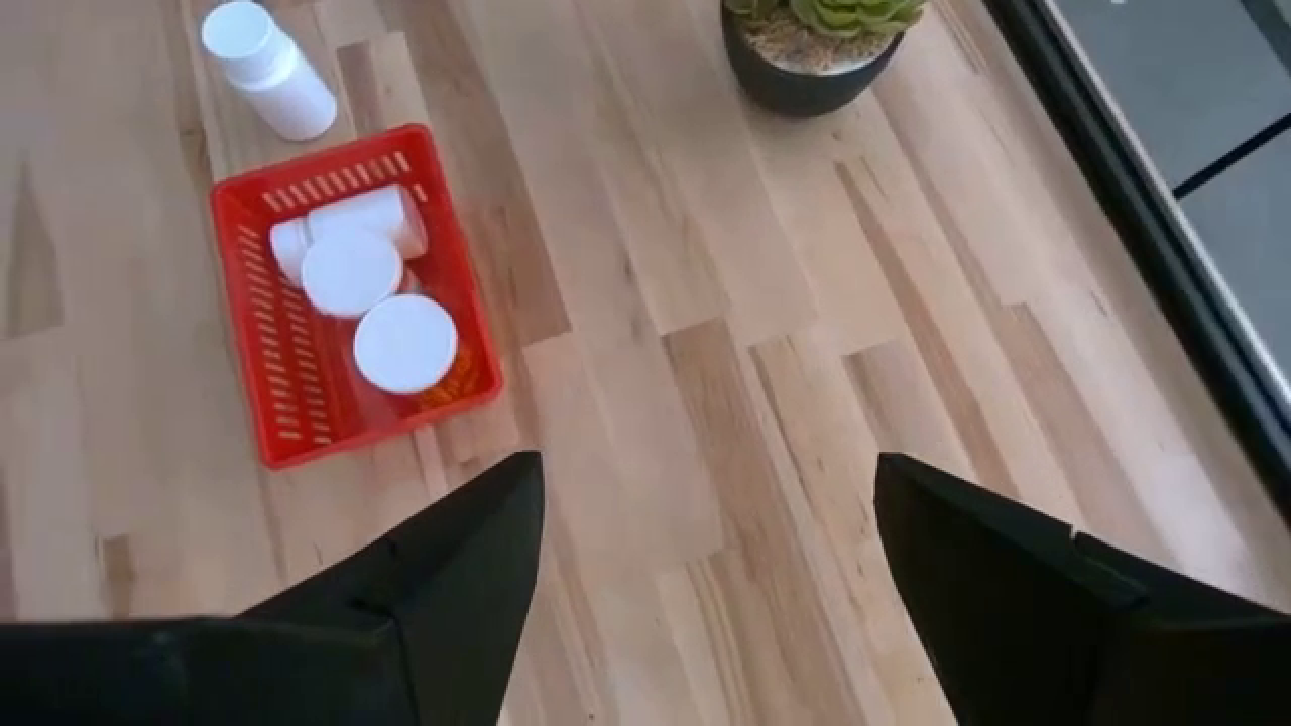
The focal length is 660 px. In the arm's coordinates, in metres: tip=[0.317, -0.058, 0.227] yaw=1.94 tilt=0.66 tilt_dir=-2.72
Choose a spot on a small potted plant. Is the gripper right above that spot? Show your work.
Small potted plant: pixel (809, 47)
Where the gripper would land: (696, 537)
Error right in the picture ≈ 0.062 m
Error up in the picture ≈ 0.246 m
Picture right, in the arm's axes = (cos(yaw), sin(yaw)) = (cos(1.94), sin(1.94)) = (-0.361, 0.933)
Picture up, in the arm's axes = (-sin(yaw), cos(yaw)) = (-0.933, -0.361)
Move = error right · picture right + error up · picture up = 0.062 · (-0.361, 0.933) + 0.246 · (-0.933, -0.361) = (-0.252, -0.031) m
Goal = tip + move = (0.317, -0.058) + (-0.252, -0.031) = (0.065, -0.089) m
Length of the move = √((-0.252)² + (-0.031)²) = 0.254 m
Lined up (within 0.02 m)? 0.254 ≥ 0.02, so no
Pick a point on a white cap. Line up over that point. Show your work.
White cap: pixel (406, 339)
Where the gripper would land: (696, 537)
Error right in the picture ≈ -0.129 m
Error up in the picture ≈ 0.082 m
Picture right, in the arm's axes = (cos(yaw), sin(yaw)) = (cos(1.94), sin(1.94)) = (-0.361, 0.933)
Picture up, in the arm's axes = (-sin(yaw), cos(yaw)) = (-0.933, -0.361)
Move = error right · picture right + error up · picture up = -0.129 · (-0.361, 0.933) + 0.082 · (-0.933, -0.361) = (-0.030, -0.150) m
Goal = tip + move = (0.317, -0.058) + (-0.030, -0.150) = (0.287, -0.208) m
Length of the move = √((-0.030)² + (-0.150)²) = 0.153 m
Lined up already (within 0.02 m)? 0.153 ≥ 0.02, so no
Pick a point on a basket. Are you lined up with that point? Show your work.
Basket: pixel (319, 414)
Where the gripper would land: (696, 537)
Error right in the picture ≈ -0.196 m
Error up in the picture ≈ 0.061 m
Picture right, in the arm's axes = (cos(yaw), sin(yaw)) = (cos(1.94), sin(1.94)) = (-0.361, 0.933)
Picture up, in the arm's axes = (-sin(yaw), cos(yaw)) = (-0.933, -0.361)
Move = error right · picture right + error up · picture up = -0.196 · (-0.361, 0.933) + 0.061 · (-0.933, -0.361) = (0.014, -0.205) m
Goal = tip + move = (0.317, -0.058) + (0.014, -0.205) = (0.331, -0.263) m
Length of the move = √(0.014² + (-0.205)²) = 0.205 m
Lined up (within 0.02 m)? 0.205 ≥ 0.02, so no
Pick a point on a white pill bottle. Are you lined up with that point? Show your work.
White pill bottle: pixel (271, 73)
Where the gripper would land: (696, 537)
Error right in the picture ≈ -0.225 m
Error up in the picture ≈ 0.238 m
Picture right, in the arm's axes = (cos(yaw), sin(yaw)) = (cos(1.94), sin(1.94)) = (-0.361, 0.933)
Picture up, in the arm's axes = (-sin(yaw), cos(yaw)) = (-0.933, -0.361)
Move = error right · picture right + error up · picture up = -0.225 · (-0.361, 0.933) + 0.238 · (-0.933, -0.361) = (-0.141, -0.296) m
Goal = tip + move = (0.317, -0.058) + (-0.141, -0.296) = (0.176, -0.354) m
Length of the move = √((-0.141)² + (-0.296)²) = 0.328 m
Lined up (within 0.02 m)? 0.328 ≥ 0.02, so no
